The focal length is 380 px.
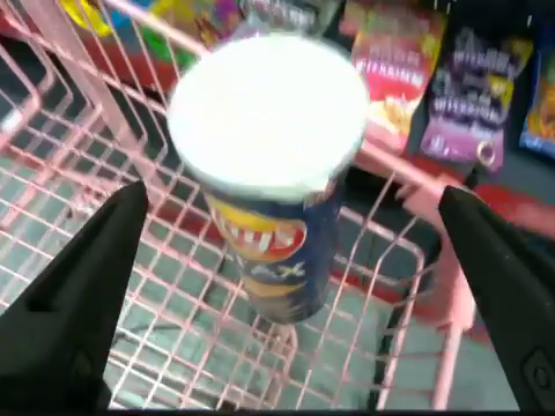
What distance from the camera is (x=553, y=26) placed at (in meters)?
0.57

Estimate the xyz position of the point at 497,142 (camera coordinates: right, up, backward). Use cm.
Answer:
(28.6, 8.5, -48.8)

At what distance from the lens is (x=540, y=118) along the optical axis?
49.1 centimetres

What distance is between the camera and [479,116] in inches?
19.71

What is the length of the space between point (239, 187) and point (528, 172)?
1.671ft

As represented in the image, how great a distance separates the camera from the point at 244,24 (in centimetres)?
49.1

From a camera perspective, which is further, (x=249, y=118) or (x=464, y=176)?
(x=464, y=176)

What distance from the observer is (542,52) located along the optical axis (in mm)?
541

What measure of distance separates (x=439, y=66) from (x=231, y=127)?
1.714ft

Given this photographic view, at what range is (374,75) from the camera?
0.49 m

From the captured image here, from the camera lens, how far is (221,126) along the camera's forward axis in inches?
4.70

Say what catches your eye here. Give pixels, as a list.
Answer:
- canister [274, 242]

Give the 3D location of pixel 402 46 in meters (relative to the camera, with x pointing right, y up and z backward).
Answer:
(0.167, 0.215, -0.501)

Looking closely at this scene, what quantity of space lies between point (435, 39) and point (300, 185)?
53.6cm

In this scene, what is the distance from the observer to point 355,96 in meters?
0.12

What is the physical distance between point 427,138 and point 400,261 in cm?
51.6
